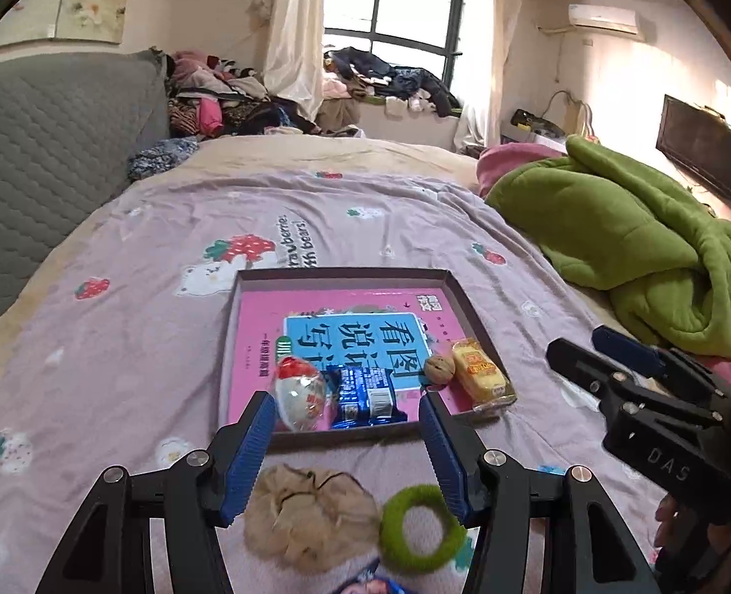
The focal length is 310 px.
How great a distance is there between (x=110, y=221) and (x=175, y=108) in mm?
1153

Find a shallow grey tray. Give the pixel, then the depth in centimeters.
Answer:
(345, 274), 41.9 centimeters

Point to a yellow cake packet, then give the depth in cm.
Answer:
[481,373], 29.4 cm

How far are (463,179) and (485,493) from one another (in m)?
1.132

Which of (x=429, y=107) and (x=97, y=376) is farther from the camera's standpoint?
(x=429, y=107)

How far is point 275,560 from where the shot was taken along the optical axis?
161 mm

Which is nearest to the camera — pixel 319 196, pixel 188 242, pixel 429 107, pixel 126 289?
pixel 126 289

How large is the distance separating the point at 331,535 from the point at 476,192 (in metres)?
0.911

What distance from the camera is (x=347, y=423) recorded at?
0.854 feet

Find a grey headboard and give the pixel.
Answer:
(31,166)

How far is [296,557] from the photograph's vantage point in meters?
0.149

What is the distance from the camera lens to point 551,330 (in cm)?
41.9

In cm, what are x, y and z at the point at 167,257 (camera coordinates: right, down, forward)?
(-32.2, -7.0, 42.5)

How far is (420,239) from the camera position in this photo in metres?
0.562

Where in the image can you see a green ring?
(421, 527)

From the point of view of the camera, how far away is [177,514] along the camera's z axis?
46 millimetres

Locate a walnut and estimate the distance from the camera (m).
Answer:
(439,369), 0.312 m

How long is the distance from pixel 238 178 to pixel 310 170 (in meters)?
0.210

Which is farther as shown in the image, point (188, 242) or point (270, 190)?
point (270, 190)

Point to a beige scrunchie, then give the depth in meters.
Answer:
[310, 514], 0.167 meters

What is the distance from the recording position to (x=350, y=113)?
7.428ft

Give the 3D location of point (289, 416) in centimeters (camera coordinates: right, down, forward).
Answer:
(-6.3, 10.0, 23.8)

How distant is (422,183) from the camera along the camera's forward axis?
0.840 meters
